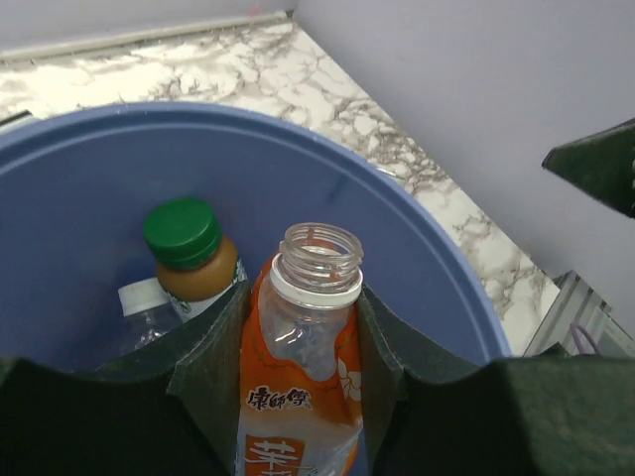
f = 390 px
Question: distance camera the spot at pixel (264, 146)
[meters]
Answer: 0.206 meters from the camera.

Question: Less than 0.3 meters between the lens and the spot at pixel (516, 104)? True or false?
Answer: False

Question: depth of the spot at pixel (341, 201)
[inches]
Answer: The spot at pixel (341, 201) sits about 8.8 inches away.

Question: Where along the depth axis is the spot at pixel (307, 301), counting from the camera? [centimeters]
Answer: It's 11.8 centimeters away.

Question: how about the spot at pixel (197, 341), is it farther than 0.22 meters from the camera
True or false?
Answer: False

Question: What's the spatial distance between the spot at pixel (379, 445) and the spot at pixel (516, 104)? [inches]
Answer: It comes to 25.9 inches.

